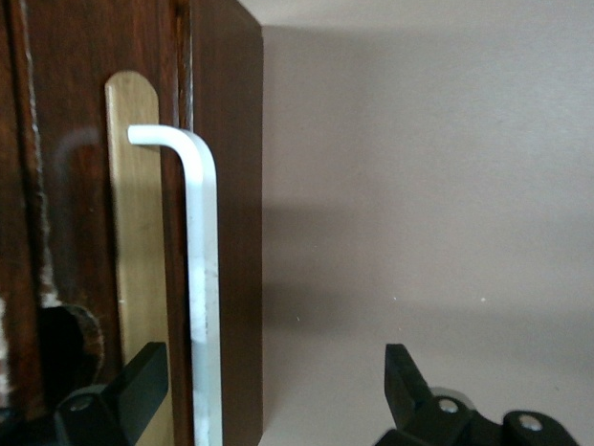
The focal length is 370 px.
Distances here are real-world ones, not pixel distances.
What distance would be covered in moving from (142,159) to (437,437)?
0.138 m

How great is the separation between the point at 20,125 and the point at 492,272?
0.272 meters

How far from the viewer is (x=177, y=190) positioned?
0.552ft

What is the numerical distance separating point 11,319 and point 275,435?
0.924ft

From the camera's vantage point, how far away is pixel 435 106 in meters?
0.255

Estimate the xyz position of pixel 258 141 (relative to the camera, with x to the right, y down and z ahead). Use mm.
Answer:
(-29, -62, 284)

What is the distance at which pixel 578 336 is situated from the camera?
0.248 meters

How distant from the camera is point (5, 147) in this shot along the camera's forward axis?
10.1 centimetres

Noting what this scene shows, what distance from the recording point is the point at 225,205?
223 millimetres

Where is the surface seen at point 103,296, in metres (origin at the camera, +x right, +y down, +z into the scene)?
(-0.071, 0.027, 0.137)

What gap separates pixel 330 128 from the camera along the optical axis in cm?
27.7

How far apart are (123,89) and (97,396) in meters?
0.107

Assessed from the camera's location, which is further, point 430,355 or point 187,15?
point 430,355

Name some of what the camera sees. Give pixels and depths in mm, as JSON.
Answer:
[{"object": "drawer", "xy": [105, 232], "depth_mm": 136}]

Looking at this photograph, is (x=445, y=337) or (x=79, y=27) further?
(x=445, y=337)

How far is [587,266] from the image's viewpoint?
9.48 inches

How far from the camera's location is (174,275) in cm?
16.8

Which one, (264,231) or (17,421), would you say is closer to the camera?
(17,421)
